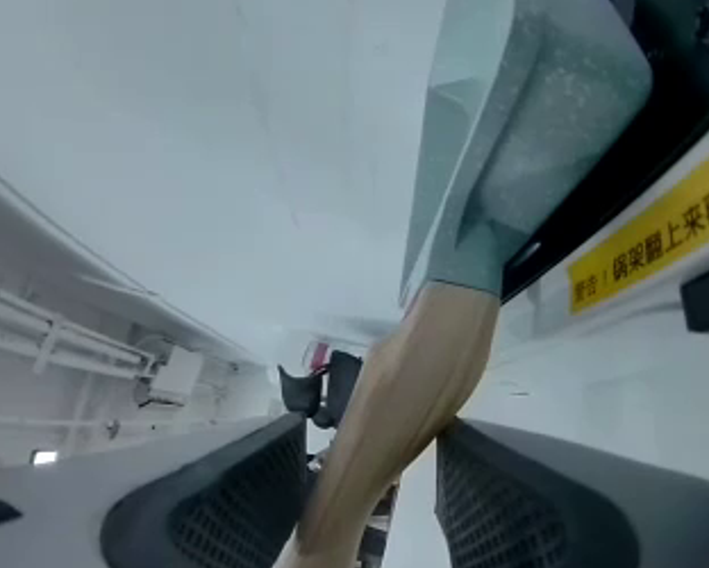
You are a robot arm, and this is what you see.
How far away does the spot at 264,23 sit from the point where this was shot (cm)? 24.5
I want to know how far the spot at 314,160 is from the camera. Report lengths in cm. 41.6
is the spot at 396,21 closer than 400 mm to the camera yep
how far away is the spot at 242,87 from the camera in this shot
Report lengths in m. 0.322
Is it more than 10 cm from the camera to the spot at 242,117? yep
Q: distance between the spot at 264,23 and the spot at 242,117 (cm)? 13.5
